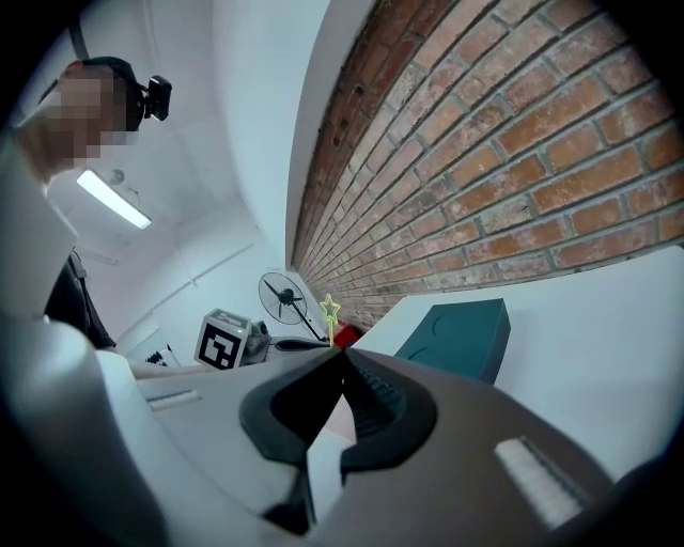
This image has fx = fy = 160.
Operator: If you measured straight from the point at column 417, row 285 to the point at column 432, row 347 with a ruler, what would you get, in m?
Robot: 0.368 metres
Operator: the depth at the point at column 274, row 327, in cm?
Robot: 246.9 centimetres
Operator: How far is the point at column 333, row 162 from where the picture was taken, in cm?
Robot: 54.9 centimetres
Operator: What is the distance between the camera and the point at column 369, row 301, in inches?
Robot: 38.1 inches
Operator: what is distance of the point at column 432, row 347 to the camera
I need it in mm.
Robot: 220 millimetres
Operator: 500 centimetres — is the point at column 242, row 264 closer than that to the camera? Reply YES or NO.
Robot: YES
